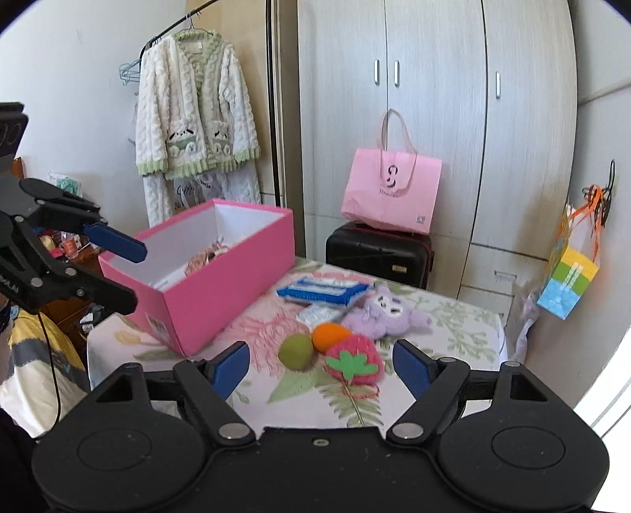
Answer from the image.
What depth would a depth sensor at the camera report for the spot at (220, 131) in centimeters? 109.6
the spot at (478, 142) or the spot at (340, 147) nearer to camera spot at (478, 142)
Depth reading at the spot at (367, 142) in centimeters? 99.7
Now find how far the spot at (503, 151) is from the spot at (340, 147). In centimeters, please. 60.9
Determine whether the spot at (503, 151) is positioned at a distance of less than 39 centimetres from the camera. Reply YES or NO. NO
